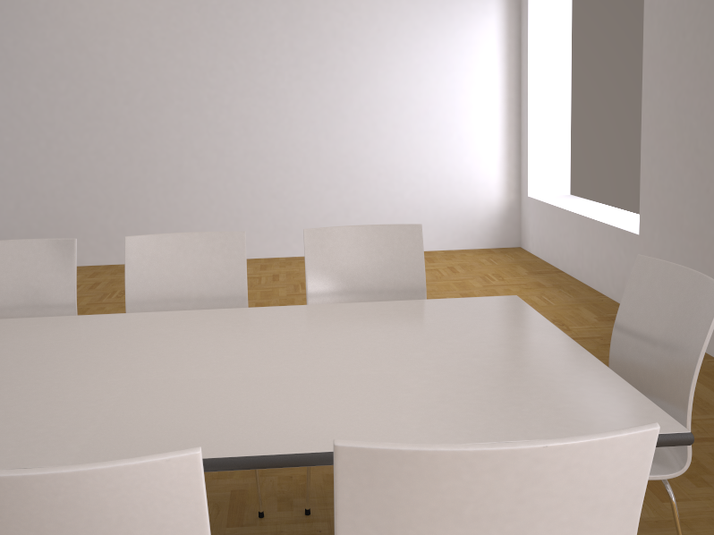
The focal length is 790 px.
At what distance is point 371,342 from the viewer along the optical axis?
2.32 meters

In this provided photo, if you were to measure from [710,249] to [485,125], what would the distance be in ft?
11.4

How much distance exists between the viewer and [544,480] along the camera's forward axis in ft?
3.83

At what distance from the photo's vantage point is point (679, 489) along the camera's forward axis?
2.95m

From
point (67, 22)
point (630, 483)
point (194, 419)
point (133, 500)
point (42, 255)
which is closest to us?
point (133, 500)

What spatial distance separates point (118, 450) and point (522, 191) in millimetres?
6432

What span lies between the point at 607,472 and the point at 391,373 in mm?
896

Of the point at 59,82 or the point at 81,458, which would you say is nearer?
the point at 81,458

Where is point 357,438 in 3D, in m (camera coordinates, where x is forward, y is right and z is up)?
(1.65, 0.00, -0.35)

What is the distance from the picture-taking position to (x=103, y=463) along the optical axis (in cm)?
109

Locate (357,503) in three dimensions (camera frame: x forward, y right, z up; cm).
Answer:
(119, 0, -35)

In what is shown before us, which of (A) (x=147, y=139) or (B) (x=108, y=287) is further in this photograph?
(A) (x=147, y=139)

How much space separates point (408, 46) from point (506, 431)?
6.12 metres

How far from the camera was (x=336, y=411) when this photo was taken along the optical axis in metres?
1.80

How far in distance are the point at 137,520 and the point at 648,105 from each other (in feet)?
15.0

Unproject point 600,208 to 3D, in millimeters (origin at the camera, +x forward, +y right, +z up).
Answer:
(6514, 1973, 486)

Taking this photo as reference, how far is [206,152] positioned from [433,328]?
5.30m

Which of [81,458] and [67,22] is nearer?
[81,458]

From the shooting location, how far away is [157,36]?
7075 mm

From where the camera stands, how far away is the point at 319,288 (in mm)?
3120

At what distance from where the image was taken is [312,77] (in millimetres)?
7281

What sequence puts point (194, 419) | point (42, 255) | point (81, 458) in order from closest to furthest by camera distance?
point (81, 458) < point (194, 419) < point (42, 255)

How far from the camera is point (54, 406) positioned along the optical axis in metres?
1.86
